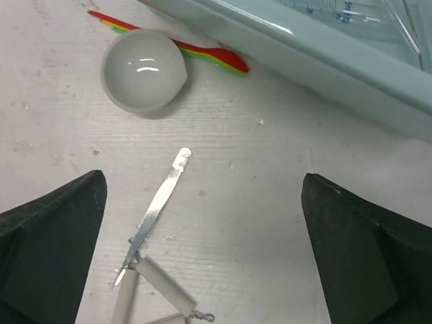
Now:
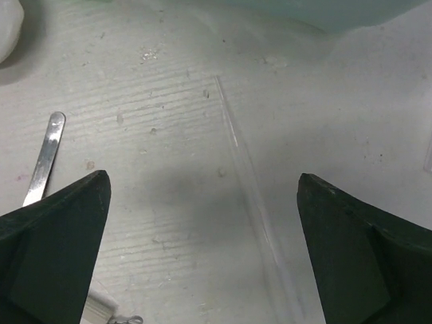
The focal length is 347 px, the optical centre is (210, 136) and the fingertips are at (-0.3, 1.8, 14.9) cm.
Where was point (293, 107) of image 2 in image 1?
[362, 183]
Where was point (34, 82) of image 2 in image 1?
[174, 122]
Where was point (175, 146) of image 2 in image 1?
[267, 192]
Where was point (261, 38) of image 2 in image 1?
[348, 128]
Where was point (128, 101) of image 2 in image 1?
[240, 152]
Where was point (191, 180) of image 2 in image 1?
[273, 220]
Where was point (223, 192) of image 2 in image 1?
[296, 234]
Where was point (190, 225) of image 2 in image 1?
[266, 253]
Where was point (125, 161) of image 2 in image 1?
[228, 195]
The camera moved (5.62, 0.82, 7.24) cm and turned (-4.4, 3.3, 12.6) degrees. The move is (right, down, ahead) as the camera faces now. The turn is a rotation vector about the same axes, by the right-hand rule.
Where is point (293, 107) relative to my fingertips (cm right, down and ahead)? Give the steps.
Same point in image 1: (362, 183)
Lens distortion: small
With the camera's turn undone = (362, 183) rotated by (4.4, -3.3, -12.6) degrees = (342, 124)
Shift in x = 342 - 293 = 49 px
Pixels from centre = 342 - 210 = 132 px
Depth = (focal length × move right - pixels from centre × move ahead) / shift = (347 × 5.62 - 132 × 7.24) / 49 = (1950.14 - 955.68) / 49 = 994.46 / 49 = 20.3 cm
Right of the camera = (x - centre x) × depth / focal length = (293 - 210) × 20.3 / 347 = 4.9 cm
Down from the camera = (y - centre y) × depth / focal length = (107 - 136) × 20.3 / 347 = -1.7 cm
From the fingertips = (right, down, depth) - fingertips = (4.9, -1.7, 20.3) - (-0.3, 1.8, 14.9) = (5.2, -3.5, 5.4) cm
If I closed now, would that point be between the fingertips? no
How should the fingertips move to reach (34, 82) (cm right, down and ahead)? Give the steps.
Same point in image 1: (174, 122)
Lens distortion: small
With the camera's turn undone = (174, 122) rotated by (4.4, -3.3, -12.6) degrees = (148, 106)
Shift in x = 148 - 34 = 114 px
Pixels from centre = 148 - 210 = -62 px
Depth = (focal length × move right - pixels from centre × move ahead) / shift = (347 × 5.62 - (-62) × 7.24) / 114 = (1950.14 - (-448.88)) / 114 = 2399.02 / 114 = 21.0 cm
Right of the camera = (x - centre x) × depth / focal length = (34 - 210) × 21.0 / 347 = -10.7 cm
Down from the camera = (y - centre y) × depth / focal length = (82 - 136) × 21.0 / 347 = -3.3 cm
From the fingertips = (right, down, depth) - fingertips = (-10.7, -3.3, 21.0) - (-0.3, 1.8, 14.9) = (-10.4, -5.1, 6.1) cm
If I closed now, would that point be between the fingertips? no
